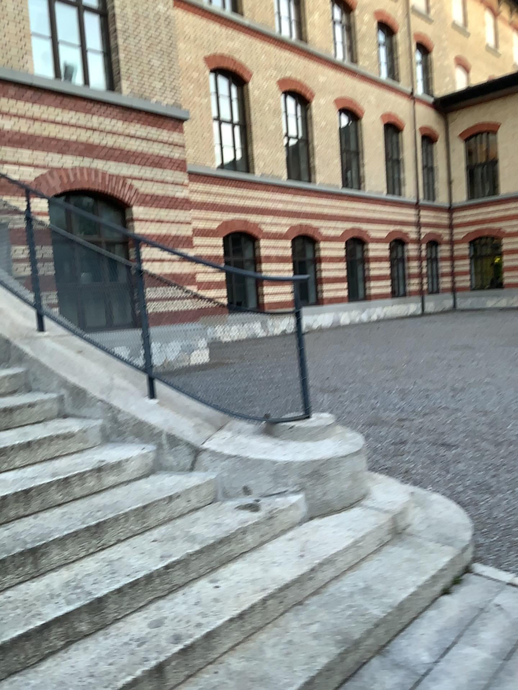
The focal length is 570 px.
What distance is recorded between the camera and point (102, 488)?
2.80 meters

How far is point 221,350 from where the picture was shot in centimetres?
339

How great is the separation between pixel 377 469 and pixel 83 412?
239 centimetres

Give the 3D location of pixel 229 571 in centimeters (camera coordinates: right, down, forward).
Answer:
(-12, 102, 250)

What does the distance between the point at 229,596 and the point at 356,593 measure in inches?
23.8

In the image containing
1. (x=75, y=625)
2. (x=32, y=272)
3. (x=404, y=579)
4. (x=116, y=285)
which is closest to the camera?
(x=75, y=625)

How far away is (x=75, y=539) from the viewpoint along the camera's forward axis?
2461 millimetres

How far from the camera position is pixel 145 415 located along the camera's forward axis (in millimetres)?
3232

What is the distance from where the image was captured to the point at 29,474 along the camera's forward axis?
2734 mm

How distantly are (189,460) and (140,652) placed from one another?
118 cm

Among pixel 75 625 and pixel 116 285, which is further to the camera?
pixel 116 285

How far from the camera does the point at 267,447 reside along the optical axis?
10.3 ft

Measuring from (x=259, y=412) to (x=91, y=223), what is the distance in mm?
1614

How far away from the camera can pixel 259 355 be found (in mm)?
3389

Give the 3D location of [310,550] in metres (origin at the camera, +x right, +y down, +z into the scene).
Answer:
(0.25, 1.00, 2.68)

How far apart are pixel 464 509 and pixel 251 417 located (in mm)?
1618

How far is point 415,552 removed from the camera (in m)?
2.88

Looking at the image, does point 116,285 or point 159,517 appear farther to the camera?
point 116,285

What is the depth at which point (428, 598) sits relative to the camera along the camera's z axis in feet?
8.69

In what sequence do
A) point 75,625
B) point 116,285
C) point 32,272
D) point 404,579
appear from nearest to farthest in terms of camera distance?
point 75,625 → point 404,579 → point 116,285 → point 32,272

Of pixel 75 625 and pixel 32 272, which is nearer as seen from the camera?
pixel 75 625

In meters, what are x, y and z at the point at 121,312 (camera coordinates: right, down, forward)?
(-0.86, -0.16, 3.61)

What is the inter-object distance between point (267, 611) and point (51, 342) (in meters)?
2.22
